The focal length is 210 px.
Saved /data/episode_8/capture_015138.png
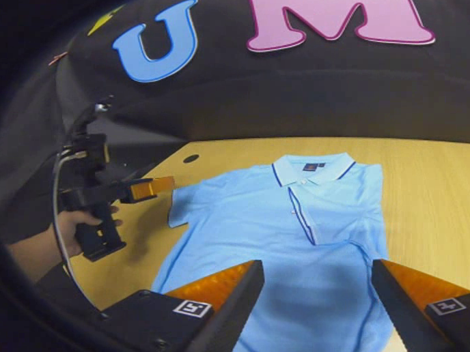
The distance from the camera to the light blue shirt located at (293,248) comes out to 286 mm.
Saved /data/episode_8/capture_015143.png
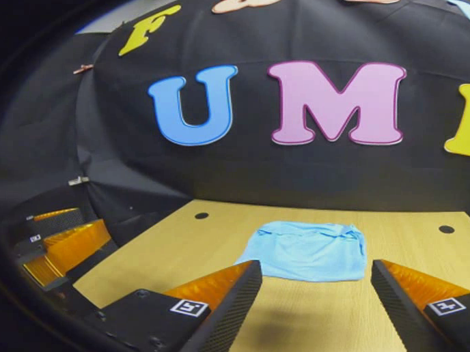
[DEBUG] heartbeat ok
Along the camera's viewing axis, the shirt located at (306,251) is 506 mm out.
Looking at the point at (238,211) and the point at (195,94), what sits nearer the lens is the point at (195,94).
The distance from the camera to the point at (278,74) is 479 mm.
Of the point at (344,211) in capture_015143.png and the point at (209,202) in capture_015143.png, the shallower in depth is the point at (344,211) in capture_015143.png.
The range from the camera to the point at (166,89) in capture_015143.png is 640 mm.
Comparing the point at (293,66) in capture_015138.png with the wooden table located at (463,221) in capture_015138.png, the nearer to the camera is the wooden table located at (463,221) in capture_015138.png.
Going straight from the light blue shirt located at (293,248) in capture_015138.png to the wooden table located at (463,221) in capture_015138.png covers 298 mm.
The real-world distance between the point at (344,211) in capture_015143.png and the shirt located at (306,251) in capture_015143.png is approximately 263 mm.
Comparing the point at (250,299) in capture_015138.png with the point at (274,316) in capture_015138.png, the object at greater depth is the point at (274,316) in capture_015138.png.
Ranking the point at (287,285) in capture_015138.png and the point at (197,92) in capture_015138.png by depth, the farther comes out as the point at (197,92) in capture_015138.png.
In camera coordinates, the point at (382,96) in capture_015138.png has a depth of 345 mm.
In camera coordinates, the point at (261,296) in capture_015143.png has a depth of 382 mm.
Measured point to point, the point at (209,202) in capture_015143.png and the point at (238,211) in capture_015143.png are 174 mm apart.
